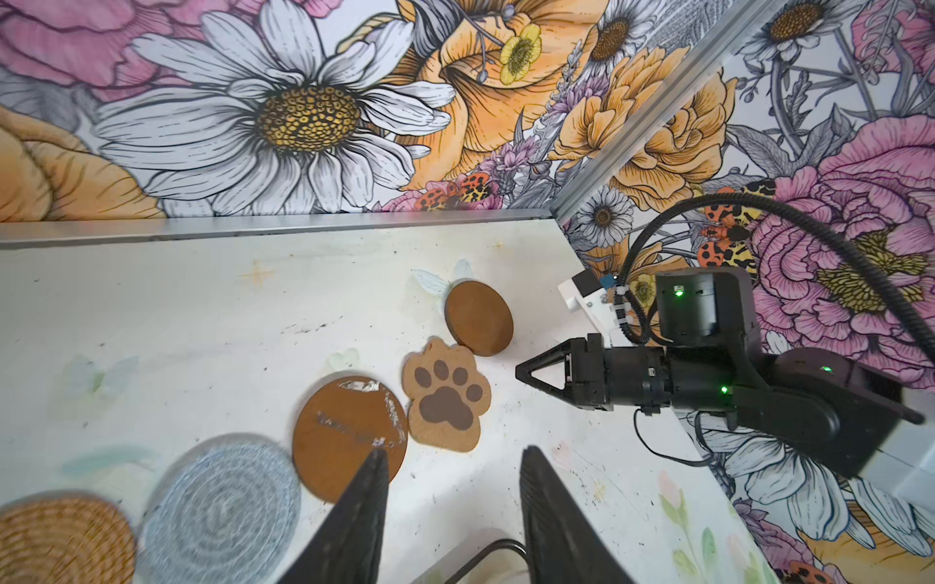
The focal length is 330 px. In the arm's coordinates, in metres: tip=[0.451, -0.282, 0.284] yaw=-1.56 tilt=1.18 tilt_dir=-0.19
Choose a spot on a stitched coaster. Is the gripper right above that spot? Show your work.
Stitched coaster: pixel (222, 516)
Going straight down, the gripper lands at: (317, 531)
Offset right in the picture ≈ -0.074 m
Offset up in the picture ≈ 0.008 m
Picture right, in the arm's axes = (cos(yaw), sin(yaw)) = (cos(-1.56), sin(-1.56)) = (0.011, -1.000)
Picture up, in the arm's axes = (-sin(yaw), cos(yaw)) = (1.000, 0.011)
Move = offset right * picture right + offset up * picture up = -0.074 * (0.011, -1.000) + 0.008 * (1.000, 0.011) = (0.007, 0.074) m
Goal = tip + move = (0.451, -0.282) + (0.007, 0.074) = (0.458, -0.208) m
Length of the move = sqrt(0.007^2 + 0.074^2) = 0.074 m
Lined up (within 0.02 m)? 0.074 >= 0.02, so no
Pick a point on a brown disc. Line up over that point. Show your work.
Brown disc: pixel (352, 418)
Going straight down, the gripper lands at: (317, 531)
Offset right in the picture ≈ 0.011 m
Offset up in the picture ≈ 0.086 m
Picture right, in the arm's axes = (cos(yaw), sin(yaw)) = (cos(-1.56), sin(-1.56)) = (0.011, -1.000)
Picture up, in the arm's axes = (-sin(yaw), cos(yaw)) = (1.000, 0.011)
Move = offset right * picture right + offset up * picture up = 0.011 * (0.011, -1.000) + 0.086 * (1.000, 0.011) = (0.086, -0.010) m
Goal = tip + move = (0.451, -0.282) + (0.086, -0.010) = (0.537, -0.292) m
Length of the move = sqrt(0.086^2 + (-0.010)^2) = 0.087 m
Lined up already (within 0.02 m)? 0.087 >= 0.02, so no
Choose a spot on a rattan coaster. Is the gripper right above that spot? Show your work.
Rattan coaster: pixel (66, 538)
Going straight down, the gripper lands at: (317, 531)
Offset right in the picture ≈ -0.160 m
Offset up in the picture ≈ -0.006 m
Picture right, in the arm's axes = (cos(yaw), sin(yaw)) = (cos(-1.56), sin(-1.56)) = (0.011, -1.000)
Picture up, in the arm's axes = (-sin(yaw), cos(yaw)) = (1.000, 0.011)
Move = offset right * picture right + offset up * picture up = -0.160 * (0.011, -1.000) + (-0.006) * (1.000, 0.011) = (-0.008, 0.160) m
Goal = tip + move = (0.451, -0.282) + (-0.008, 0.160) = (0.443, -0.122) m
Length of the move = sqrt((-0.008)^2 + 0.160^2) = 0.160 m
Lined up (within 0.02 m)? 0.160 >= 0.02, so no
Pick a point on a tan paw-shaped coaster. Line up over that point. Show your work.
Tan paw-shaped coaster: pixel (446, 388)
Going straight down, the gripper lands at: (317, 531)
Offset right in the picture ≈ 0.115 m
Offset up in the picture ≈ 0.134 m
Picture right, in the arm's axes = (cos(yaw), sin(yaw)) = (cos(-1.56), sin(-1.56)) = (0.011, -1.000)
Picture up, in the arm's axes = (-sin(yaw), cos(yaw)) = (1.000, 0.011)
Move = offset right * picture right + offset up * picture up = 0.115 * (0.011, -1.000) + 0.134 * (1.000, 0.011) = (0.135, -0.114) m
Goal = tip + move = (0.451, -0.282) + (0.135, -0.114) = (0.586, -0.396) m
Length of the move = sqrt(0.135^2 + (-0.114)^2) = 0.177 m
Lined up already (within 0.02 m)? 0.177 >= 0.02, so no
